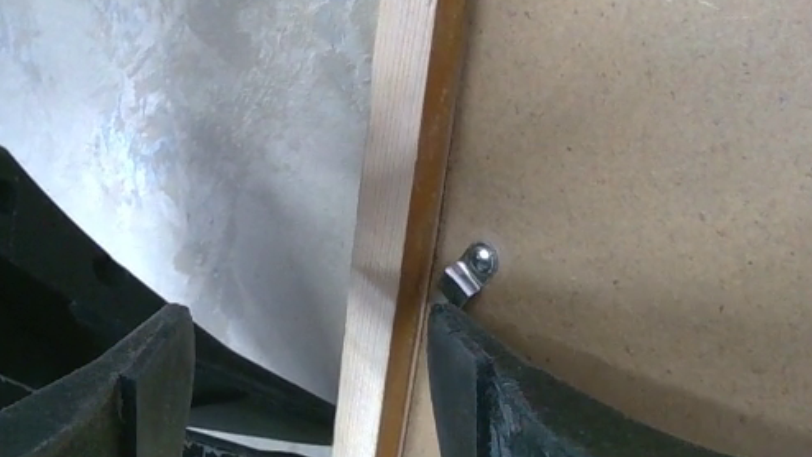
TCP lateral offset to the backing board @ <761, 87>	Right 2.4 inches
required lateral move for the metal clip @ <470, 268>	Right
